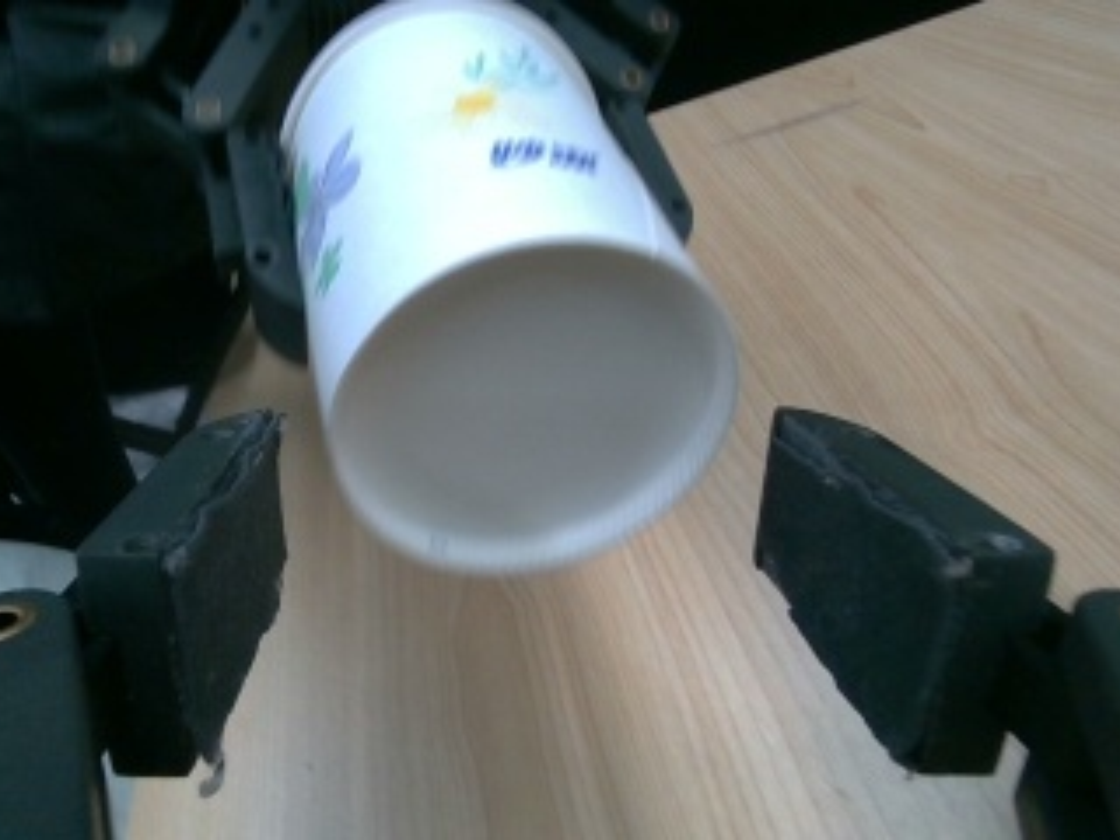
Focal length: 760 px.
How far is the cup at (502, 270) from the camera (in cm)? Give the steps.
Actual size: about 4.8 cm
Opposite edges: (315, 381), (641, 189)
Apparent size = sqrt((641 - 315)^2 + (381 - 189)^2) = 378 px
Distance = focal length * actual size / apparent size = 760 * 4.8 / 378 = 9.7 cm
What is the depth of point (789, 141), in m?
0.427
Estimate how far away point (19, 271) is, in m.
0.321
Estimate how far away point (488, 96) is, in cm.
11.1
